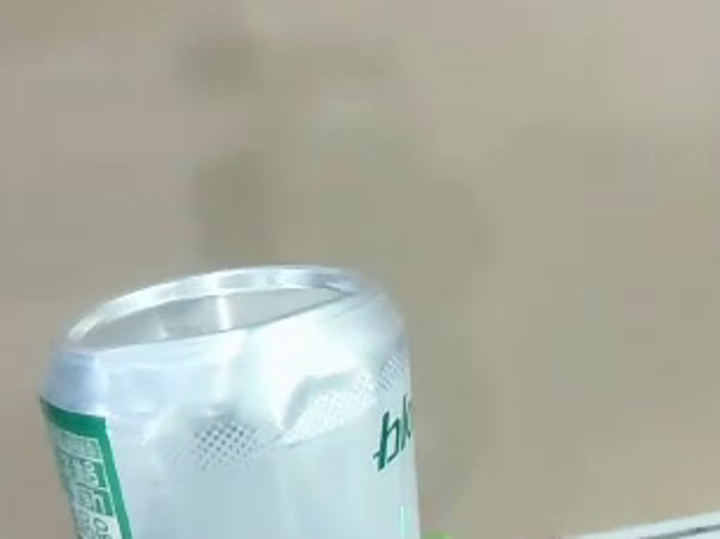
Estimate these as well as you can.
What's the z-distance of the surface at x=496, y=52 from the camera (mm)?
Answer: The camera sees the surface at x=496, y=52 at a depth of 365 mm.
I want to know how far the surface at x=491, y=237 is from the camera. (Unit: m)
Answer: The z-distance from the camera to the surface at x=491, y=237 is 0.379 m.
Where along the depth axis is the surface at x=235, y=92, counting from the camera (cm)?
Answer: Seen from the camera, the surface at x=235, y=92 lies at a depth of 35.7 cm.
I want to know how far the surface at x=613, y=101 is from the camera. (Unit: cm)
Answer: Measured from the camera, the surface at x=613, y=101 is 37.4 cm away.
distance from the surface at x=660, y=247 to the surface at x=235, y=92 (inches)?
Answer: A straight line from the surface at x=660, y=247 to the surface at x=235, y=92 would be 8.2 in long.
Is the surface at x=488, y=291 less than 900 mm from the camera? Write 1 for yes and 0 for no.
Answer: 1
